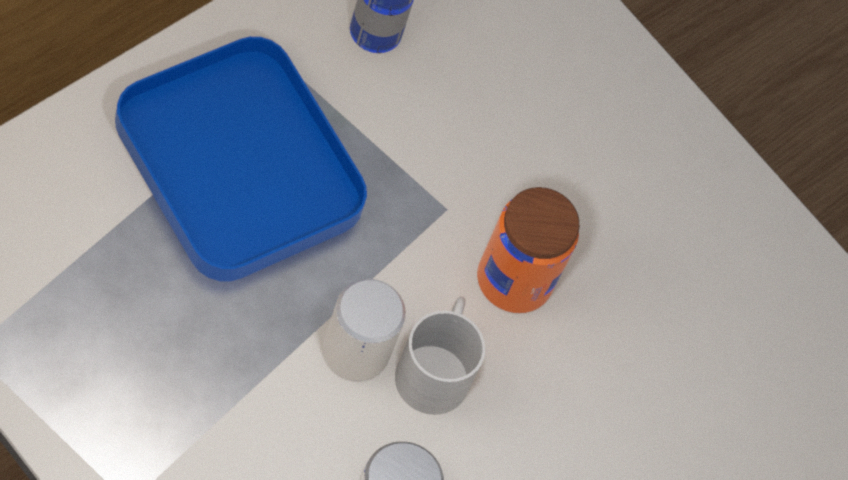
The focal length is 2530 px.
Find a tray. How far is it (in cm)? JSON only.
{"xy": [240, 158], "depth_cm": 281.9}
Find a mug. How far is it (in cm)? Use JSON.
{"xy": [440, 361], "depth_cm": 275.0}
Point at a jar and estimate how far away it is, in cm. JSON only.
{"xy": [528, 250], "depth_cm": 266.6}
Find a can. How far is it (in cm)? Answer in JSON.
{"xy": [364, 329], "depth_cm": 263.4}
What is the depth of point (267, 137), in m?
2.837
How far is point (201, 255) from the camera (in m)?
2.726
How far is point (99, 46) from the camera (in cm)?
350.7
